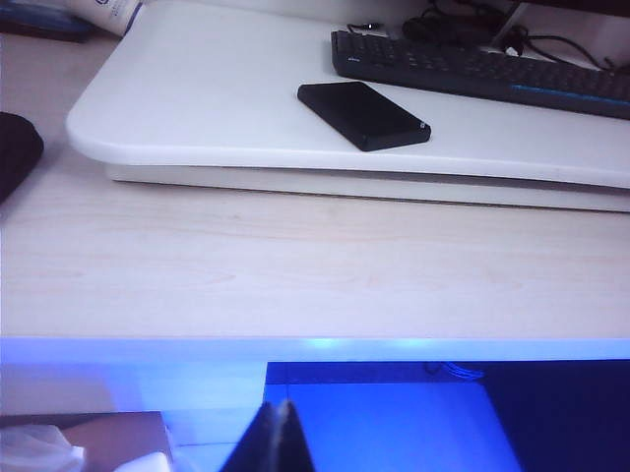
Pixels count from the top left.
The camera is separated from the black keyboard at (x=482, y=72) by 55.3 cm.
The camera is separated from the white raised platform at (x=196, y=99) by 41.0 cm.
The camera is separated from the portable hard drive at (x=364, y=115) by 41.1 cm.
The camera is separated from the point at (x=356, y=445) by 100.3 cm.
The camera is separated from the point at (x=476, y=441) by 105.3 cm.
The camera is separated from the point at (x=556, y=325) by 34.0 cm.
